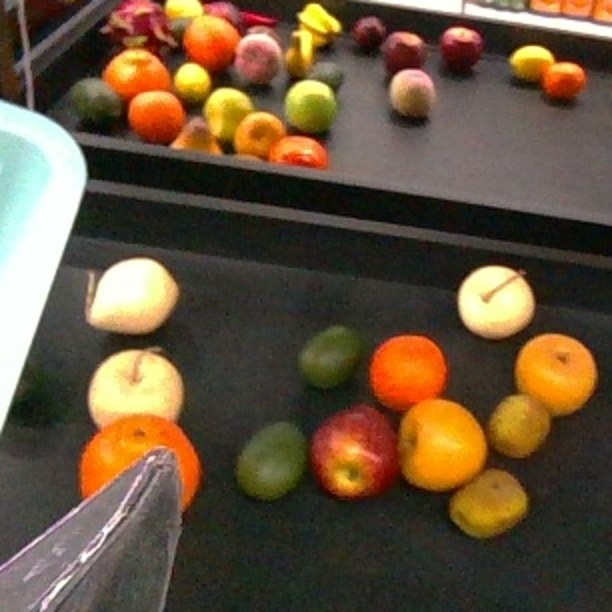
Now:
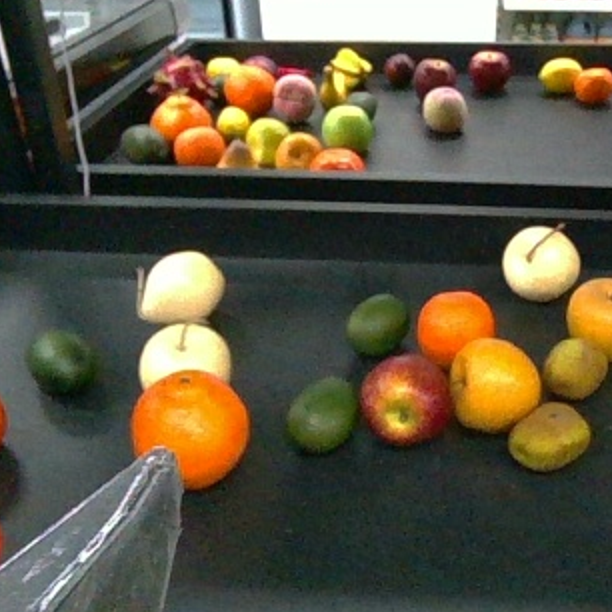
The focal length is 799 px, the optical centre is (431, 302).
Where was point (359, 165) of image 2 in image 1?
[321, 157]
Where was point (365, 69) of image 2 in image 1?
[333, 28]
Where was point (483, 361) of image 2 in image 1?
[433, 426]
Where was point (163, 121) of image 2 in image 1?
[117, 76]
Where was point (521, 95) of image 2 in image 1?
[489, 77]
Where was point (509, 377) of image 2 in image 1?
[457, 443]
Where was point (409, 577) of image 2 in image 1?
out of view
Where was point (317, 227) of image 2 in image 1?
[276, 233]
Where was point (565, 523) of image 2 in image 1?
[495, 595]
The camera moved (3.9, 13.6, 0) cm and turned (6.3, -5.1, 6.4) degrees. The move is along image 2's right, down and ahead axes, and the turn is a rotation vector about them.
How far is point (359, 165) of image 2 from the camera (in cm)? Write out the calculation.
In image 1: (321, 157)
Lens distortion: small
Corrected for the turn = (321, 157) rotated by (-6.3, 5.1, -6.4) degrees = (383, 256)
Shift in y = 256 - 165 = 91 px
Pixels from centre = 256 - 302 = -46 px
Depth = (focal length * move down - pixels from centre * move ahead) / shift = (799 * 13.6 - (-46) * 0) / 91 = (10866.4 - 0) / 91 = 10866.4 / 91 = 119.4 cm
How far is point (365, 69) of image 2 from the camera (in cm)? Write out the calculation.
In image 1: (333, 28)
Lens distortion: small
Corrected for the turn = (333, 28) rotated by (-6.3, 5.1, -6.4) degrees = (382, 133)
Shift in y = 133 - 69 = 64 px
Pixels from centre = 133 - 302 = -169 px
Depth = (focal length * move down - pixels from centre * move ahead) / shift = (799 * 13.6 - (-169) * 0) / 64 = (10866.4 - 0) / 64 = 10866.4 / 64 = 169.8 cm
